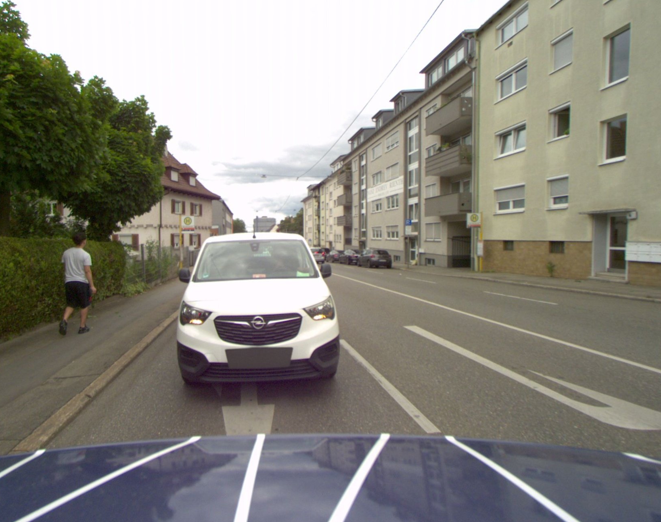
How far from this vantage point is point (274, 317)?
3620mm

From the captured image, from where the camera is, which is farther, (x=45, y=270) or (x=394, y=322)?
(x=394, y=322)

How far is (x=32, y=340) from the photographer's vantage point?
18.0 feet

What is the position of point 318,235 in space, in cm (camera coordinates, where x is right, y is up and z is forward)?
(-290, 484, 7015)

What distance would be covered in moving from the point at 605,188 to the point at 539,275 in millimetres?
4634

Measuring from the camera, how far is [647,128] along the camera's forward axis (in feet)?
46.0

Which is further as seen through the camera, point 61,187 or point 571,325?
point 571,325

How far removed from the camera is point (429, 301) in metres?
11.2

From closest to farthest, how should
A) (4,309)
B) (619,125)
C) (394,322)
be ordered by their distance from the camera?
1. (4,309)
2. (394,322)
3. (619,125)

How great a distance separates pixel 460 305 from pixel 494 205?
1267cm

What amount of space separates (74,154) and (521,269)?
19.7 meters

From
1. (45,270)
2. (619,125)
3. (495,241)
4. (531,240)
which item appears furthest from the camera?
(495,241)

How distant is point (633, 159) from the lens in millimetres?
14515

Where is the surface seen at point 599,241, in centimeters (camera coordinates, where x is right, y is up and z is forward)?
(977, 76, 1597)

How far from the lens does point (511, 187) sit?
795 inches

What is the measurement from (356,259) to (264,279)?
27368mm

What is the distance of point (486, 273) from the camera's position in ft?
72.4

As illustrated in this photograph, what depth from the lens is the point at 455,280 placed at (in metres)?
19.2

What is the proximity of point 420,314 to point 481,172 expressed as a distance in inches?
625

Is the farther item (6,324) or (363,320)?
(363,320)

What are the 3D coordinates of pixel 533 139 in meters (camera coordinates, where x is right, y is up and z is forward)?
(8.89, 5.57, 18.67)

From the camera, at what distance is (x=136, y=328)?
689 centimetres

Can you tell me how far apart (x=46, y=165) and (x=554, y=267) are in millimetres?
18914
